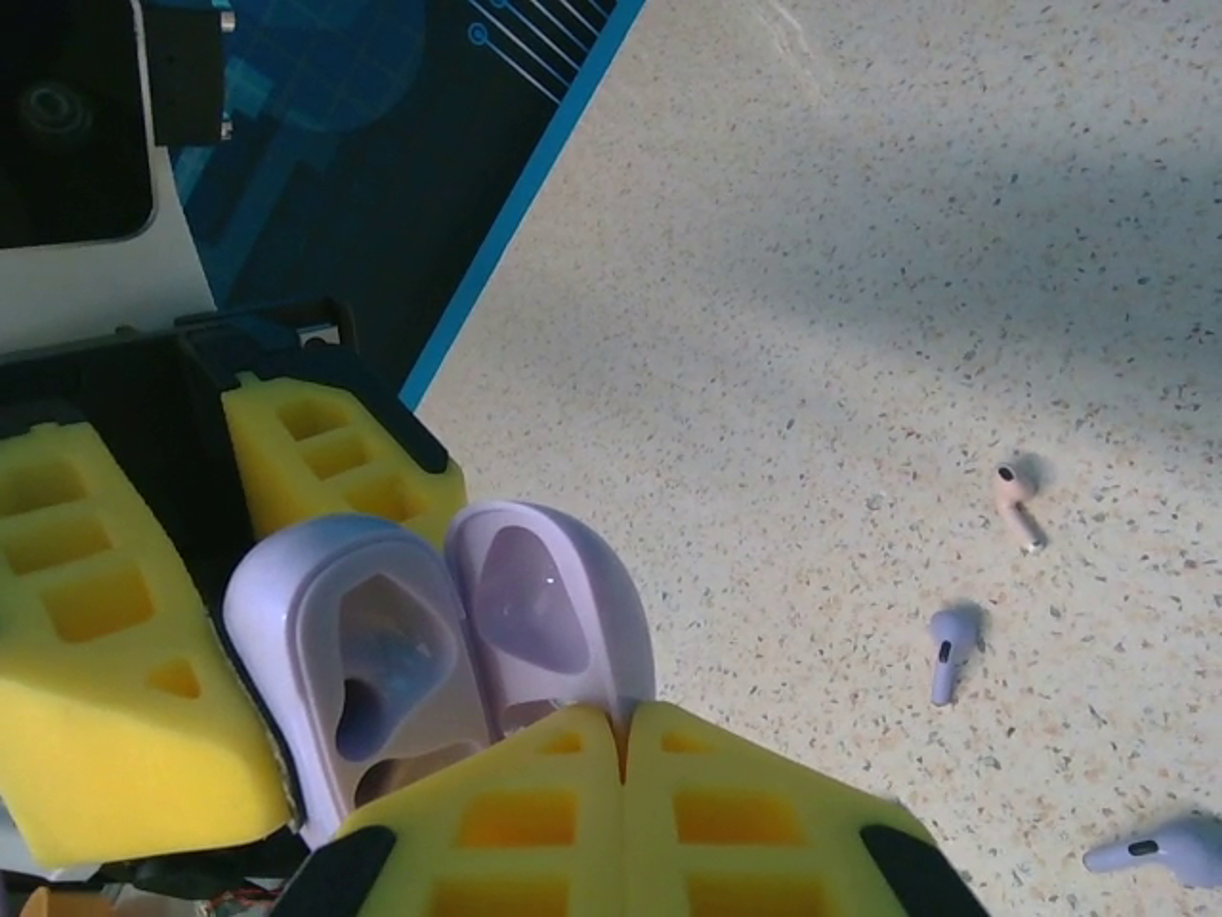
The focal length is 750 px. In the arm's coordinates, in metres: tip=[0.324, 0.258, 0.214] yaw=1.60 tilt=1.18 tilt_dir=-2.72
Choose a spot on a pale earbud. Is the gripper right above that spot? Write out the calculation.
Pale earbud: at (957, 625)
Spot straight below the gripper: (1091, 849)
Error right in the image ≈ -0.019 m
Error up in the image ≈ 0.071 m
Image right, in the arm's axes = (cos(yaw), sin(yaw)) = (cos(1.60), sin(1.60)) = (-0.029, 1.000)
Image up, in the arm's axes = (-sin(yaw), cos(yaw)) = (-1.000, -0.029)
Move = error right × image right + error up × image up = -0.019 × (-0.029, 1.000) + 0.071 × (-1.000, -0.029) = (-0.070, -0.021) m
New position = tip + move = (0.324, 0.258) + (-0.070, -0.021) = (0.254, 0.237) m
Distance to move = √((-0.070)² + (-0.021)²) = 0.073 m
Lined up (within 0.02 m)? 0.073 ≥ 0.02, so no
